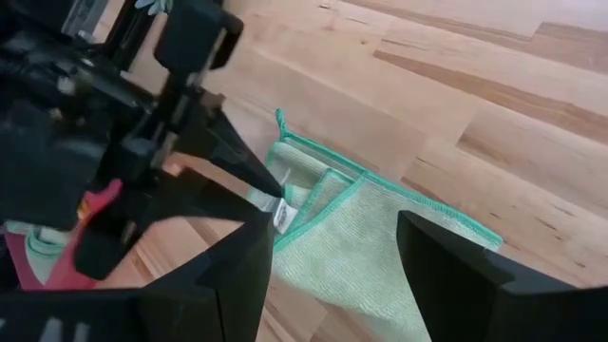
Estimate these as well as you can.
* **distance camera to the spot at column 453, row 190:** 246 millimetres
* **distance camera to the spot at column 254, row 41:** 389 millimetres
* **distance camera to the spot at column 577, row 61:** 223 millimetres
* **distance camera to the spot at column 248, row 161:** 230 millimetres
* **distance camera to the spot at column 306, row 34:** 350 millimetres
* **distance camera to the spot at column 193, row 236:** 374 millimetres
